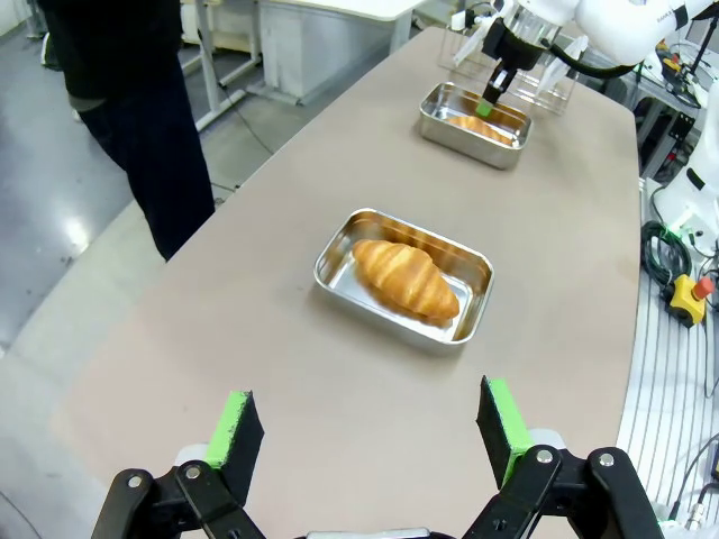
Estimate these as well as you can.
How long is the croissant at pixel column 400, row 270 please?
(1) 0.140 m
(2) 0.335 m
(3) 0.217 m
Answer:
1
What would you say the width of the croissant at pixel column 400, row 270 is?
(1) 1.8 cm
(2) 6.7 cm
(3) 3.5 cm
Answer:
2
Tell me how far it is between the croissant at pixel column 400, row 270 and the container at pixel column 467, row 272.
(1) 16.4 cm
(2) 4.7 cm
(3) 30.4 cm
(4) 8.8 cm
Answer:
4
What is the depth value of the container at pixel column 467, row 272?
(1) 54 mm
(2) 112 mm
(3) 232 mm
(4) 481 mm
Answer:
4
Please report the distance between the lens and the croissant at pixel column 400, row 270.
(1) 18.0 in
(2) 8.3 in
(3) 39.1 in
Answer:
1
